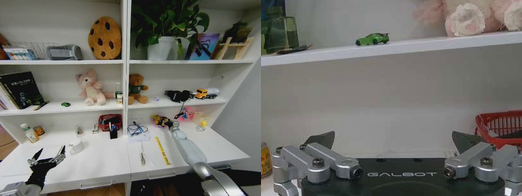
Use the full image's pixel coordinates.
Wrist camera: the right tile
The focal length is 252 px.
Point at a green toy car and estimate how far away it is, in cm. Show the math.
Position in the image: (371, 40)
Opposite edges: (355, 40), (389, 37)
Span in pixels = sqrt((389 - 355)^2 + (40 - 37)^2) = 34 px
True span ≈ 7.8 cm
Depth = focal length * true span / span in pixels = 252 * 7.8 / 34 = 57.8 cm
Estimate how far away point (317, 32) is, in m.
0.74
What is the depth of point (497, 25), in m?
0.55
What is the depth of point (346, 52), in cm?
49.3
